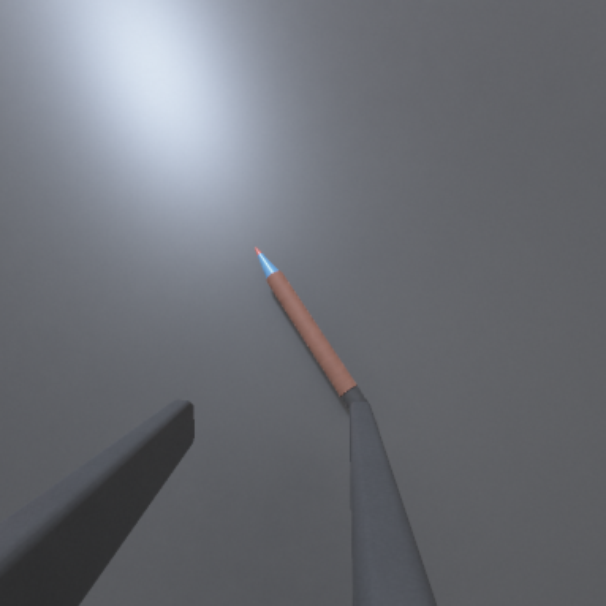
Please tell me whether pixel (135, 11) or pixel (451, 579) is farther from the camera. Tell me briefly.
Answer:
pixel (135, 11)
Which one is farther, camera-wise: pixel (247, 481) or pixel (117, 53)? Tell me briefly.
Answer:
Pixel (117, 53).
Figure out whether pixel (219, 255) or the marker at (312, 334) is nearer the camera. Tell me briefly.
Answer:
The marker at (312, 334) is closer to the camera.
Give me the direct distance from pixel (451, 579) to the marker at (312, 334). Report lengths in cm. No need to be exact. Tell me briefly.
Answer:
My estimate is 14 cm.
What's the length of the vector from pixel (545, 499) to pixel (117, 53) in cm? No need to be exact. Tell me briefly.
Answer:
44 cm or so.
